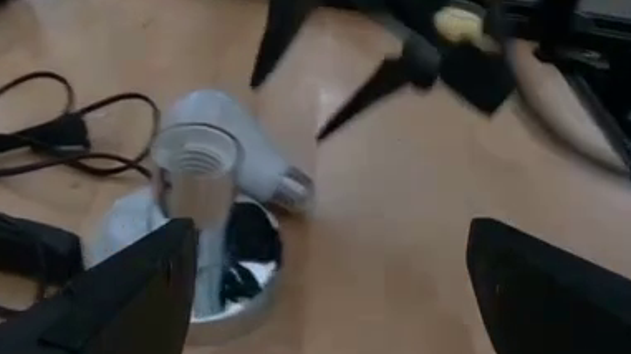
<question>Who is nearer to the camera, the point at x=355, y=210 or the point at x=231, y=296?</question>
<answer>the point at x=231, y=296</answer>
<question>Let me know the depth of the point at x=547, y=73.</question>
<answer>approx. 552 mm</answer>
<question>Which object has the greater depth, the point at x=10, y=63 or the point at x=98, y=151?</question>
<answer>the point at x=10, y=63</answer>
